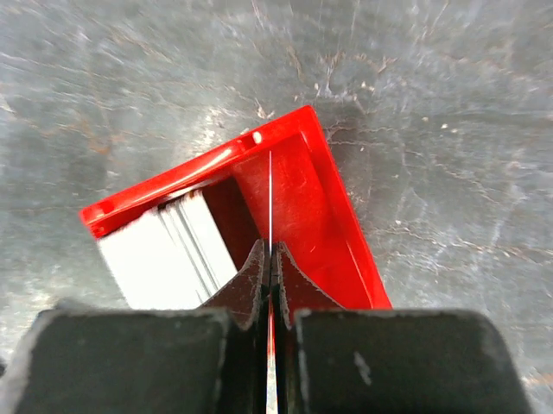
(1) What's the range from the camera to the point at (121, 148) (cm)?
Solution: 26.1 cm.
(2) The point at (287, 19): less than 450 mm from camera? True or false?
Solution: True.
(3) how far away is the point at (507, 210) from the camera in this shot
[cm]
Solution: 23.3 cm.
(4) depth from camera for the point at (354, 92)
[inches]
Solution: 9.0 in.
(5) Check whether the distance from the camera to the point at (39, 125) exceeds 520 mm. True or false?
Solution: False.
